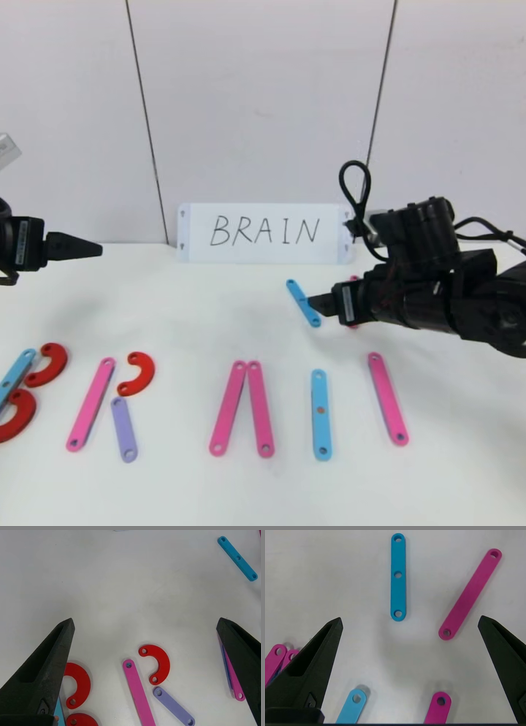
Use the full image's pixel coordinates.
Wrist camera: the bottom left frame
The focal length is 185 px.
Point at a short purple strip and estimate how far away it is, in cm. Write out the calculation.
Pixel: (174, 707)
Endpoints: (154, 688), (193, 725)
Span in the image = √((193 - 154)² + (725 - 688)²) = 54 px
Actual span ≈ 9.2 cm
Distance = focal length · actual span / span in the image = 185 · 9.2 / 54 = 31.5 cm
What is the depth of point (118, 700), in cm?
29.4
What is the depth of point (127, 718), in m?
0.291
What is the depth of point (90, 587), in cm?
32.5
